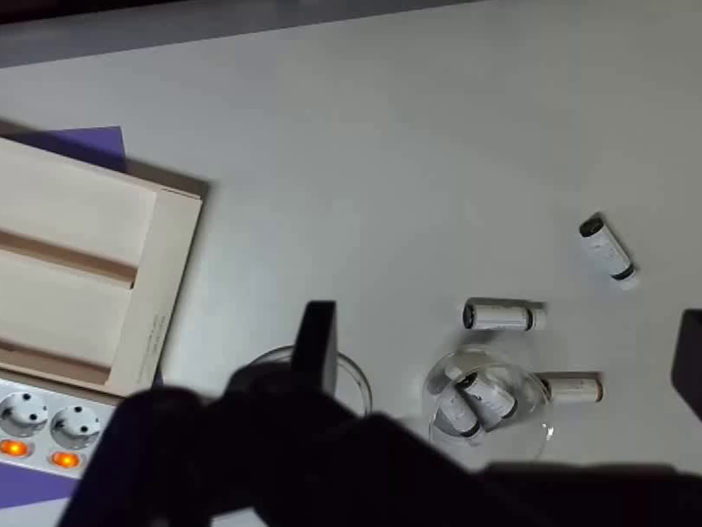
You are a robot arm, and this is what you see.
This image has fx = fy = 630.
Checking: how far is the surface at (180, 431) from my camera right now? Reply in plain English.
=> The surface at (180, 431) is at a depth of 103 millimetres.
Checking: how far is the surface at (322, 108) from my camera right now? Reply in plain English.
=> The surface at (322, 108) is at a depth of 560 millimetres.
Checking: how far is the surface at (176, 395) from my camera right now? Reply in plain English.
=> The surface at (176, 395) is at a depth of 112 millimetres.
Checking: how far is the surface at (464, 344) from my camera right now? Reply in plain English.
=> The surface at (464, 344) is at a depth of 622 millimetres.
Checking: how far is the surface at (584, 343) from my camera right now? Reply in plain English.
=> The surface at (584, 343) is at a depth of 636 millimetres.
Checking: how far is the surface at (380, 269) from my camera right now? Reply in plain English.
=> The surface at (380, 269) is at a depth of 596 millimetres.
